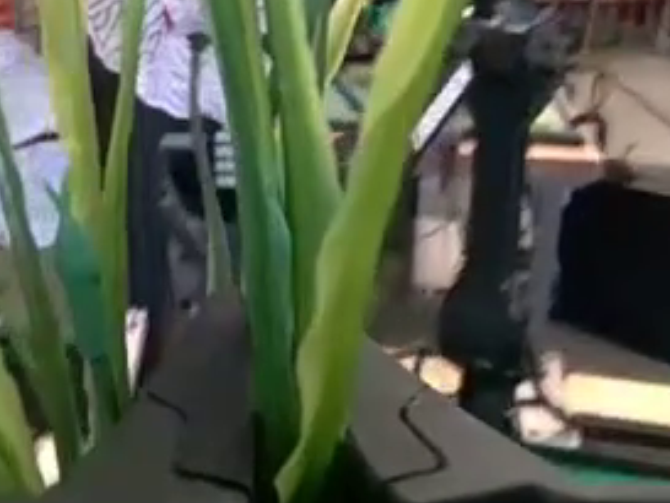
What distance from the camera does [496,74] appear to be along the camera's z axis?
707mm

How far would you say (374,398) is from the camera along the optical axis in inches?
3.00

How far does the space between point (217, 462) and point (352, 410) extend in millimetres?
16

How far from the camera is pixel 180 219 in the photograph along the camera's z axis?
0.826 meters

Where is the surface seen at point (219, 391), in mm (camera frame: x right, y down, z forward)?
(-11, 13, 75)

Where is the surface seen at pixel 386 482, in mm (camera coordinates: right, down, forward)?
(3, 17, 63)

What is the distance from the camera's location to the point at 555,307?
3.258m

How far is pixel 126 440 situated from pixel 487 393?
2.809 feet

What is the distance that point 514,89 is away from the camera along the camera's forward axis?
722 mm

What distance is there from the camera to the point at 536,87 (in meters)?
0.723

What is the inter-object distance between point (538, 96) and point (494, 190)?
9.3cm

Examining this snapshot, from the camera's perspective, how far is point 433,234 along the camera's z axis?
10.292 ft

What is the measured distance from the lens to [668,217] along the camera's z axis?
2967 millimetres

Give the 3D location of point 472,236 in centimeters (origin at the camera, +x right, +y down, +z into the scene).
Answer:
(12.6, -1.6, 80.4)

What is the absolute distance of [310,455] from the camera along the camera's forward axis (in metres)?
0.077
